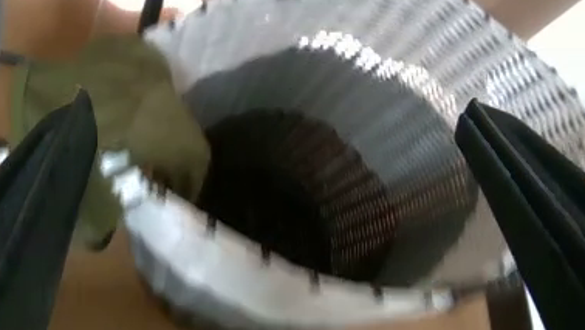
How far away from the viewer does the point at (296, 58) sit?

64.5 cm

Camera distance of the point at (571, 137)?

55.3 cm

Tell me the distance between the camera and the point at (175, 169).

36.9 cm

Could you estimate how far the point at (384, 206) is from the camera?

77.0 cm

